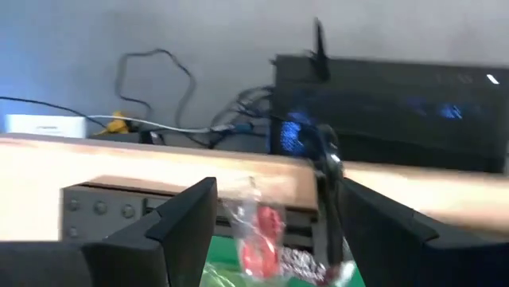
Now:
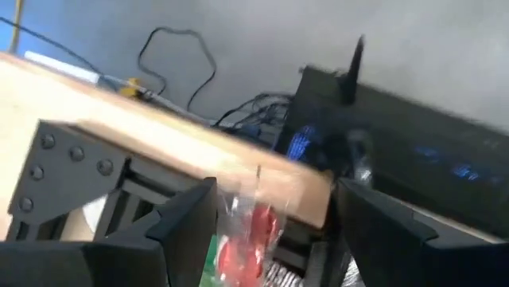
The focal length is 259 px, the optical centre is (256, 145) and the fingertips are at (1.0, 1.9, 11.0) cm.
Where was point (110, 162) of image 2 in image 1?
[130, 206]
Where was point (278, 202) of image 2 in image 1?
[275, 199]
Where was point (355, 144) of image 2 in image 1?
[322, 133]
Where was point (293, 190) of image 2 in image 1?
[287, 185]
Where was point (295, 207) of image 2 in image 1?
[291, 199]
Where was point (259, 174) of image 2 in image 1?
[254, 181]
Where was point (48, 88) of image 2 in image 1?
[58, 158]
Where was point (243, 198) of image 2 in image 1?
[246, 204]
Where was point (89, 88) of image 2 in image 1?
[92, 147]
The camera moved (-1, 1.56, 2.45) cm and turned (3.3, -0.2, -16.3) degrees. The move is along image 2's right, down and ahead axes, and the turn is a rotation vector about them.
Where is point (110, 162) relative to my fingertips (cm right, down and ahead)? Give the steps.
Match in image 1: (130, 206)
Lens distortion: small
Corrected for the turn = (130, 206) rotated by (-3.3, 0.2, 16.3) degrees = (115, 183)
Shift in y = 183 - 162 = 21 px
Pixels from centre = 183 - 145 = 38 px
Depth = (focal length * move down - pixels from centre * move ahead) / shift = (259 * 1.56 - 38 * 2.45) / 21 = (404.04 - 93.1) / 21 = 310.94 / 21 = 14.8 cm
Right of the camera = (x - centre x) * depth / focal length = (110 - 256) * 14.8 / 259 = -8.3 cm
Down from the camera = (y - centre y) * depth / focal length = (162 - 145) * 14.8 / 259 = 1.0 cm
Offset = (right, down, depth) - fingertips = (-8.3, 1.0, 14.8) - (1.0, 1.9, 11.0) = (-9.3, -0.9, 3.8) cm
Between the fingers? no
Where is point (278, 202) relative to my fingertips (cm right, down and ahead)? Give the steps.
Match in image 1: (275, 199)
Lens distortion: small
Corrected for the turn = (275, 199) rotated by (-3.3, 0.2, 16.3) degrees = (258, 218)
Shift in x = 258 - 278 = -20 px
Pixels from centre = 258 - 256 = 2 px
Depth = (focal length * move right - pixels from centre * move ahead) / shift = (259 * (-1) - 2 * 2.45) / (-20) = (-259 - 4.9) / (-20) = -263.9 / (-20) = 13.2 cm
Right of the camera = (x - centre x) * depth / focal length = (278 - 256) * 13.2 / 259 = 1.1 cm
Down from the camera = (y - centre y) * depth / focal length = (202 - 145) * 13.2 / 259 = 2.9 cm
Offset = (right, down, depth) - fingertips = (1.1, 2.9, 13.2) - (1.0, 1.9, 11.0) = (0.1, 1.0, 2.2) cm
Between the fingers? no
